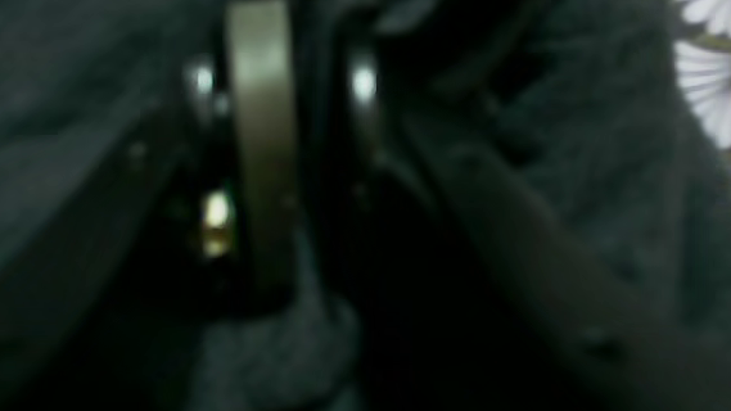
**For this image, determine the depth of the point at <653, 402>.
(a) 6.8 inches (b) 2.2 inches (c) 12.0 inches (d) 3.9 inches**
b

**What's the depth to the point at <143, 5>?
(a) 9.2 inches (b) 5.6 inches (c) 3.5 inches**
b

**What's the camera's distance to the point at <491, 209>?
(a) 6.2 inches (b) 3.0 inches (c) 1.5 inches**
b

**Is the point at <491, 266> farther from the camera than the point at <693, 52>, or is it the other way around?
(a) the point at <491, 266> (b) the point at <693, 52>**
b

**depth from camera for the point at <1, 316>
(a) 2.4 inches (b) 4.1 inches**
a

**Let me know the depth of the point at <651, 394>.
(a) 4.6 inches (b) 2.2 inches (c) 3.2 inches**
b

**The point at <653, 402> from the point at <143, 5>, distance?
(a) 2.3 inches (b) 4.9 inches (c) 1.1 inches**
b

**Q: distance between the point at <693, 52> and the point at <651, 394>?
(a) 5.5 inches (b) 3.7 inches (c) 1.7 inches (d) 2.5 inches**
a

